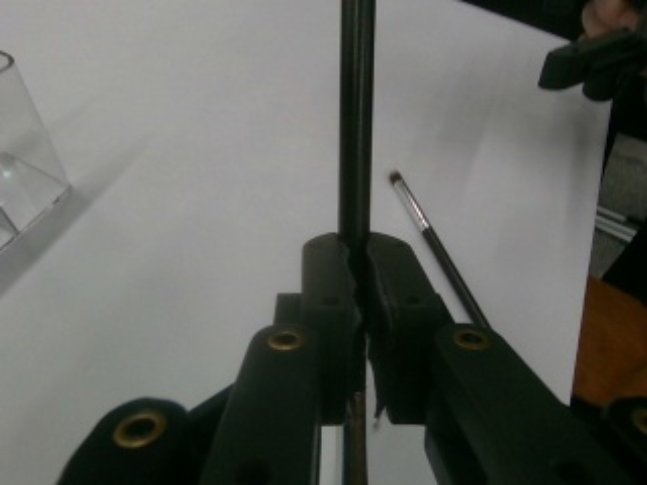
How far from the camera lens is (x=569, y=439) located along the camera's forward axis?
0.05 metres

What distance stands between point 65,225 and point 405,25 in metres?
0.35

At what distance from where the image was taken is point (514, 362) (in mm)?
66

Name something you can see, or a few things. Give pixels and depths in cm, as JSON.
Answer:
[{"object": "handle", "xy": [352, 112], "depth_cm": 8.5}]

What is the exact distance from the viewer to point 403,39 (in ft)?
1.35

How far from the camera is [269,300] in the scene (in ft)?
0.79

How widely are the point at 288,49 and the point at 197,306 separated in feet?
0.82

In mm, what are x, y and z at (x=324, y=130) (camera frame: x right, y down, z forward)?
(1, -83, 324)

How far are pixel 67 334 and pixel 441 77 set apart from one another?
34.2cm

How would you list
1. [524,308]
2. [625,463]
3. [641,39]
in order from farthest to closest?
1. [524,308]
2. [641,39]
3. [625,463]

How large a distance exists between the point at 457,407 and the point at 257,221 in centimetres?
21.8

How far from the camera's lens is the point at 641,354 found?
0.33m

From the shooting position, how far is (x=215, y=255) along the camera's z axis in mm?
250

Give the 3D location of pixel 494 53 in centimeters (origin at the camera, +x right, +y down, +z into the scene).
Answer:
(16.2, -18.0, 41.9)

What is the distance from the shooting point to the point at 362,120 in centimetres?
8.5

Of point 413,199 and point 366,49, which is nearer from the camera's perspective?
point 366,49

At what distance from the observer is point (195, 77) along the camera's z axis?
0.33 meters

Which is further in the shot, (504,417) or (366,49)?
(366,49)
